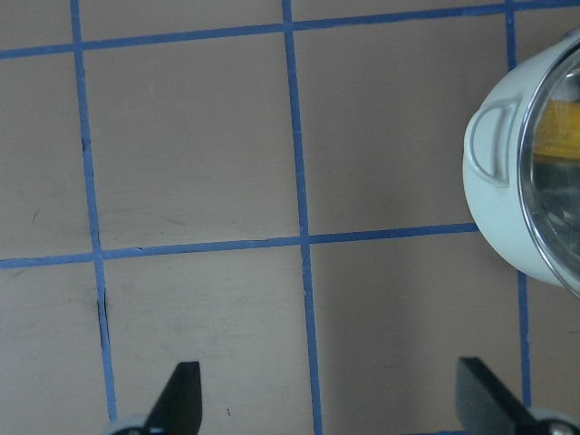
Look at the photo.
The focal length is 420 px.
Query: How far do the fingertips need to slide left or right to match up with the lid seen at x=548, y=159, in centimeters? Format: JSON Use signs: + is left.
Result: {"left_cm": -22.8}
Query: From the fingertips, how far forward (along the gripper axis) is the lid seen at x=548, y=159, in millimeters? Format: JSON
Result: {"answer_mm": 241}
